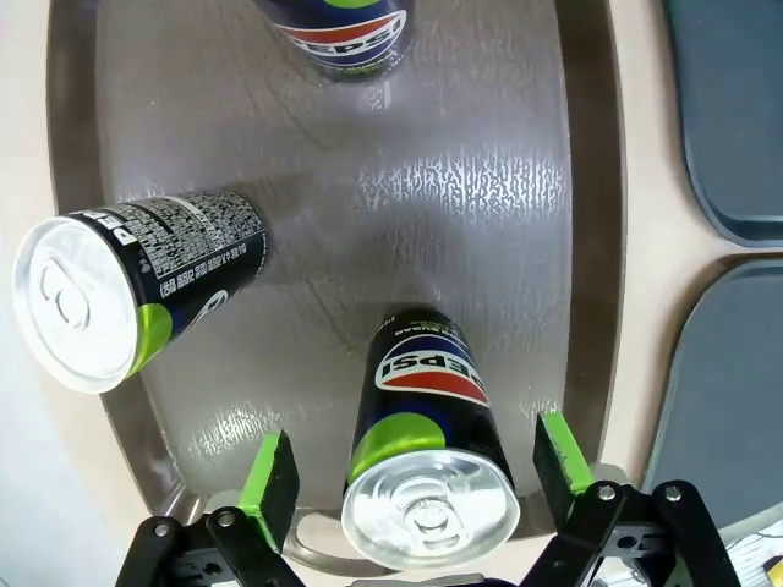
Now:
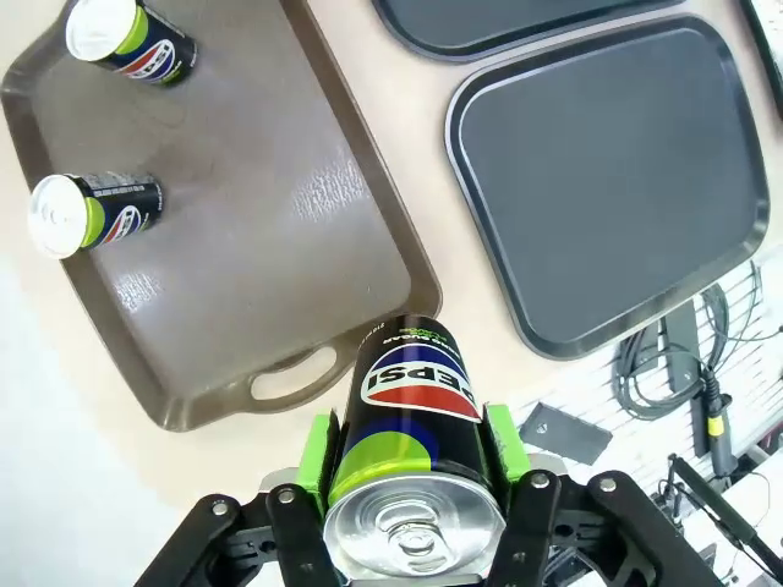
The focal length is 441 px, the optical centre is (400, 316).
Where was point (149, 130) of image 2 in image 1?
[277, 133]
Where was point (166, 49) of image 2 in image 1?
[395, 29]
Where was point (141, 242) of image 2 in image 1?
hidden
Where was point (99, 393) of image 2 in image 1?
[86, 439]
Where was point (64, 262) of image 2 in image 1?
hidden
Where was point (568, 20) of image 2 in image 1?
out of view
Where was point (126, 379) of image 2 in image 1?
[130, 462]
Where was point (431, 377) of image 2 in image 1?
moved
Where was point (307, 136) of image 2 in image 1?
[522, 259]
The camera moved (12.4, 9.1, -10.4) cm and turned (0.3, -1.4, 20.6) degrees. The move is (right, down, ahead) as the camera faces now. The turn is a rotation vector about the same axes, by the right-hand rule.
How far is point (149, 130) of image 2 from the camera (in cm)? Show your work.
Same point in image 1: (277, 133)
Lens distortion: too large to triangulate
Depth by eye ≈ 29.8 cm
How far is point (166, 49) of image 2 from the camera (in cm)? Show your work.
Same point in image 1: (395, 29)
Lens distortion: too large to triangulate
Depth by eye ≈ 22.8 cm
